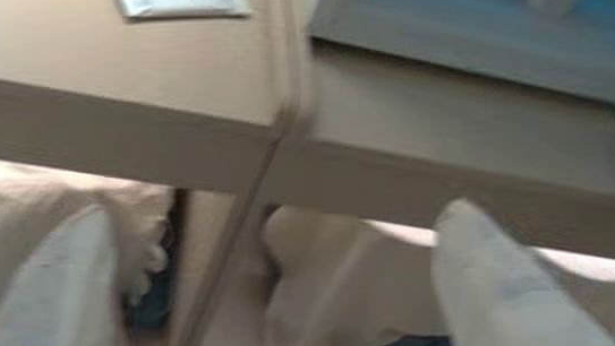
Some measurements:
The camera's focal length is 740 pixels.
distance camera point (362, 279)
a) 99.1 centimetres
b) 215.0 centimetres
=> a
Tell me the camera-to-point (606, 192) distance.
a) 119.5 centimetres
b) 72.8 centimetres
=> b
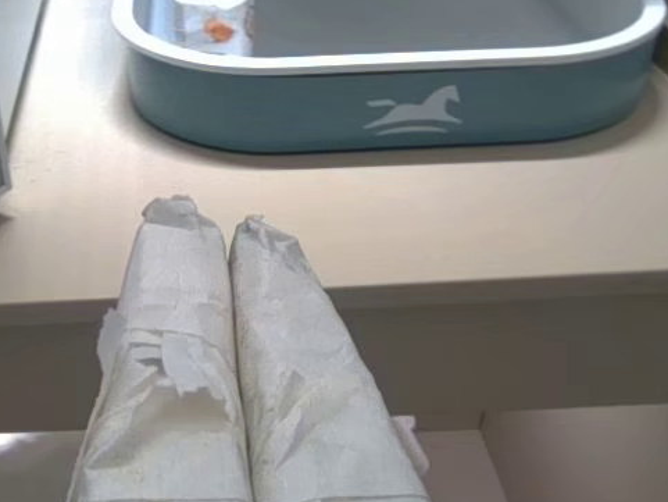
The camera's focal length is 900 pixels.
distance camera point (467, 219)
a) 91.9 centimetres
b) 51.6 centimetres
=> b
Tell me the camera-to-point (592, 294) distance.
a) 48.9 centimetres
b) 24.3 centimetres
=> a
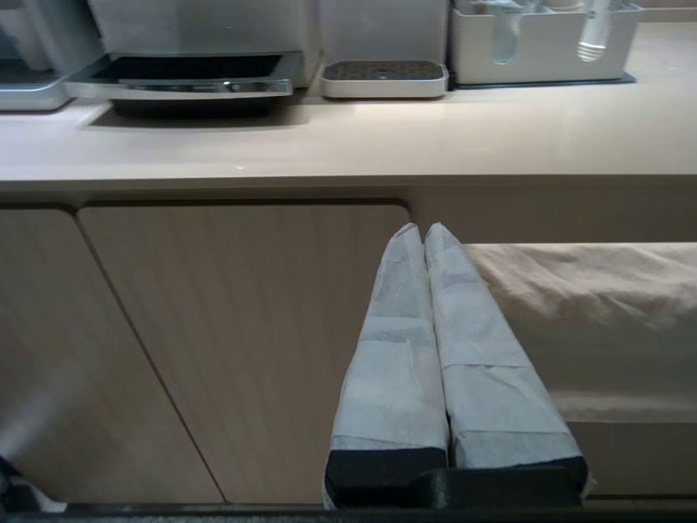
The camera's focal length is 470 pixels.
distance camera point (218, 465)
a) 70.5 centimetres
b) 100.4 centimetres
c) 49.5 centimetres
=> b
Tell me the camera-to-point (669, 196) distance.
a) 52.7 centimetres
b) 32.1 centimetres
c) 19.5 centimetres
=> a
